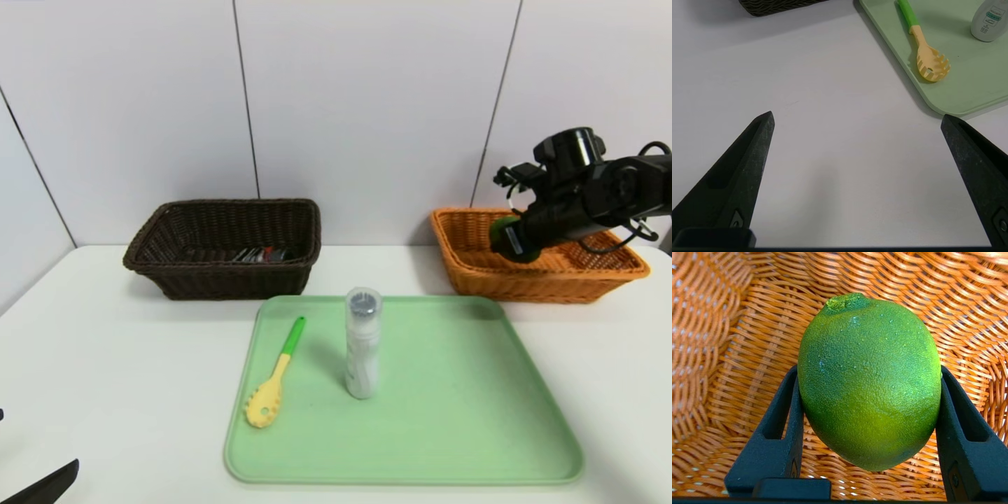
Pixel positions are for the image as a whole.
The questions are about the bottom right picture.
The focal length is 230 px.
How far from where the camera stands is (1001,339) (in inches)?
6.81

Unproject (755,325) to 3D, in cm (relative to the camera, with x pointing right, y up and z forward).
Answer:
(-6.2, 3.9, 16.8)

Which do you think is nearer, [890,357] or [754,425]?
[890,357]

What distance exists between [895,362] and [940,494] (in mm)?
162

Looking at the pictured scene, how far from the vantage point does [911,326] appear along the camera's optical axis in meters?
0.092

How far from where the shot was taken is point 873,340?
8.5cm

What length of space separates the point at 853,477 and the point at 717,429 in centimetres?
10.7

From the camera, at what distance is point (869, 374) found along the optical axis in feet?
0.274

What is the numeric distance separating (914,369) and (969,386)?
5.70 inches

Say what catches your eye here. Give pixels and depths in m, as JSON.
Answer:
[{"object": "fruit", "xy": [870, 392], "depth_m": 0.084}]

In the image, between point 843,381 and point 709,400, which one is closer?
point 843,381

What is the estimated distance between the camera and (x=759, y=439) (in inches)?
3.20

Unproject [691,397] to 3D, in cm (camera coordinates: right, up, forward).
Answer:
(-9.5, -1.3, 14.7)

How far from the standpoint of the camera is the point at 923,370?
89 mm

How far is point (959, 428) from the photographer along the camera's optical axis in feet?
0.276

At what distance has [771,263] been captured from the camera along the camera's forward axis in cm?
16.2

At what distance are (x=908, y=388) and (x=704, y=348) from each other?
0.442 ft
